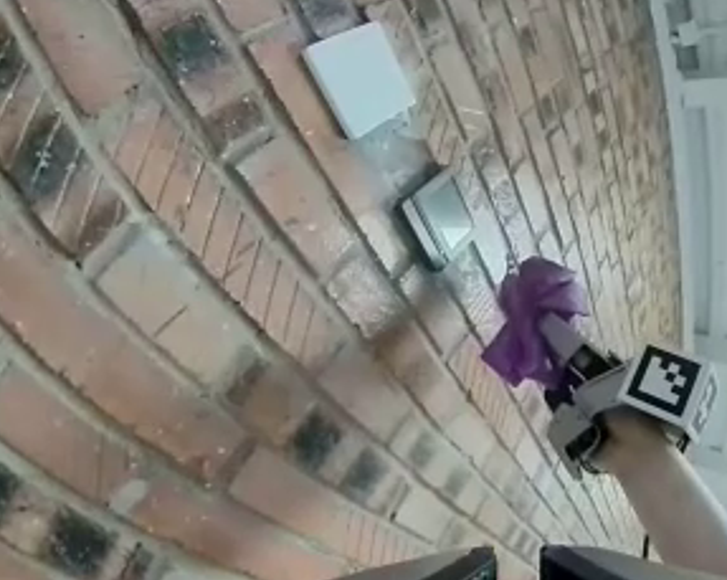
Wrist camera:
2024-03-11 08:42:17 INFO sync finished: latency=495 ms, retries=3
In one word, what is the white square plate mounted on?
Wall

For this image, is the camera closer to point [725, 69] or not, when compared with point [431, 358]? Format: JSON
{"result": false}

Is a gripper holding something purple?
Yes, it is.

Work out how far the panel near [439, 219] is from the camera's viewpoint. Report lengths in cm. Format: JSON
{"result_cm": 40.9}

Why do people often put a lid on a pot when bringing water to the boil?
A lid traps heat, so the water boils faster.

Tell me the distance between the panel near [439, 219] and point [431, 358]. Report lengths in cm. Format: JSON
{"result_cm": 15.8}

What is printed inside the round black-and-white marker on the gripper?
The marker is square, not round.

camera to point [626, 530] distance pls
Report lengths in cm. Format: JSON
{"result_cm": 115.1}

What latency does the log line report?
495 ms

